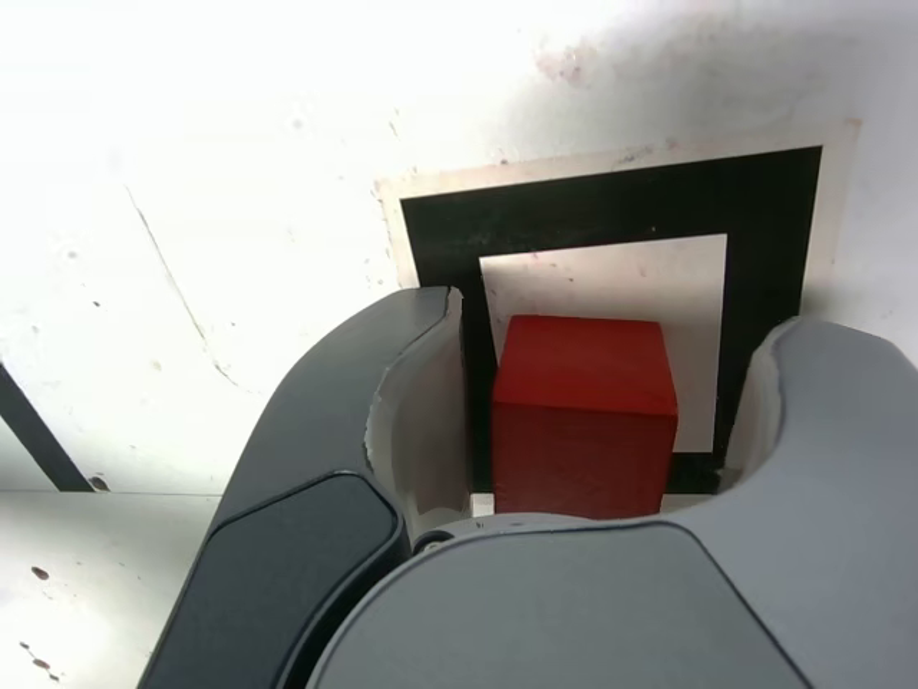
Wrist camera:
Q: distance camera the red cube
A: Roughly 12.1 cm
